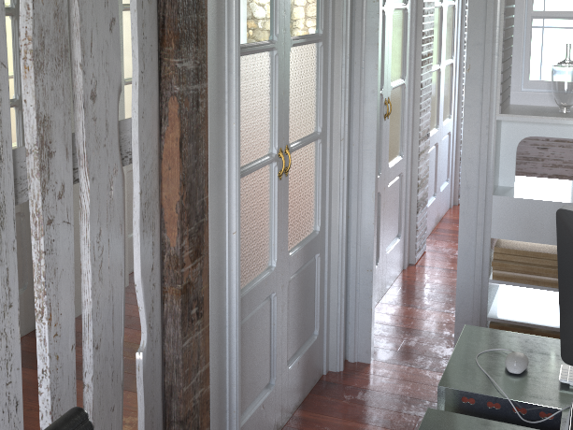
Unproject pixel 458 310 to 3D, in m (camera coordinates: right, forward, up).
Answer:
(0.76, 3.76, -0.42)

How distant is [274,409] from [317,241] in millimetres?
720

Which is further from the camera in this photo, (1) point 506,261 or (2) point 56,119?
(1) point 506,261

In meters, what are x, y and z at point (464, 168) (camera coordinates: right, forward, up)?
(0.76, 3.58, 0.20)

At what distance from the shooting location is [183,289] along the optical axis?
235 centimetres

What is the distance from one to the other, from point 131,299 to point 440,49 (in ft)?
9.15

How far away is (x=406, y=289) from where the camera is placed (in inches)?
194

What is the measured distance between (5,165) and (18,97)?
7.98 feet

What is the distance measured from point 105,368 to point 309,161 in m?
1.57

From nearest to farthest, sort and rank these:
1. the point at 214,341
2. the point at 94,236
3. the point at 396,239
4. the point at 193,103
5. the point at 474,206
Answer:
the point at 94,236, the point at 193,103, the point at 214,341, the point at 474,206, the point at 396,239

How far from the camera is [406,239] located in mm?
5212

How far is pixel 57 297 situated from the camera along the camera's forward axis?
1.86 meters

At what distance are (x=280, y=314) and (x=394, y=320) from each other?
54.1 inches

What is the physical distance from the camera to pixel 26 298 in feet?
13.7

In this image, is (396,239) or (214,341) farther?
(396,239)

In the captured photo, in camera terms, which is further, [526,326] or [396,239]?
[396,239]

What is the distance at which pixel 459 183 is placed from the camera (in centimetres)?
674

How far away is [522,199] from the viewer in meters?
3.54

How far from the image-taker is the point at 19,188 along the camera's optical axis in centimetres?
172

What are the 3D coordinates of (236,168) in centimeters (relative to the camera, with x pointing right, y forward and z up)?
(-15, 255, 14)

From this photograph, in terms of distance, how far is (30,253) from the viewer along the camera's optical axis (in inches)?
164

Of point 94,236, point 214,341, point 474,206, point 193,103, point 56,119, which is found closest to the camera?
point 56,119

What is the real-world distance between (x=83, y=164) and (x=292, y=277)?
1.60 metres
